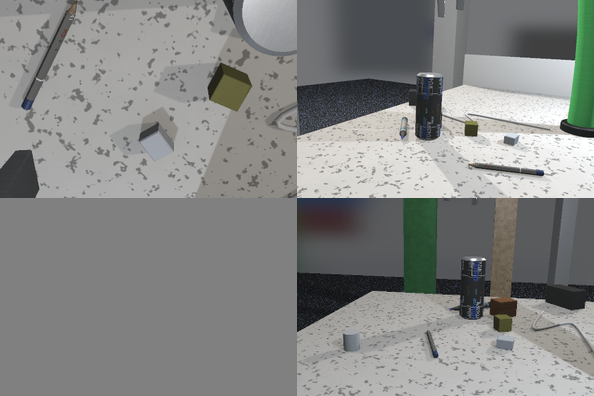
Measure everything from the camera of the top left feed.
how far r the fingers from the pencil at pixel <49, 56>
Report lengths in m. Just the number.

0.267

how much distance between gripper fingers and the cube at pixel <229, 87>
Report lengths in m. Just the number.

0.233

